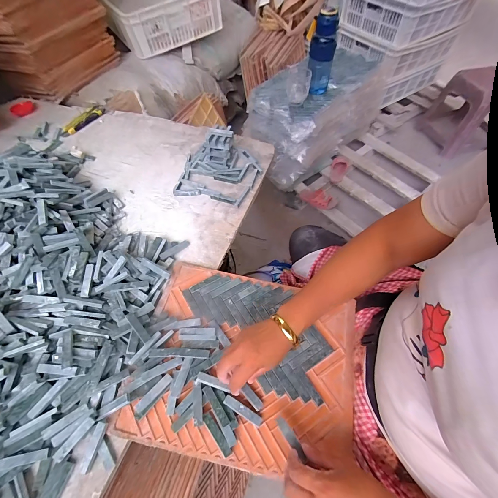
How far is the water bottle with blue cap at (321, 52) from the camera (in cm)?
87.7
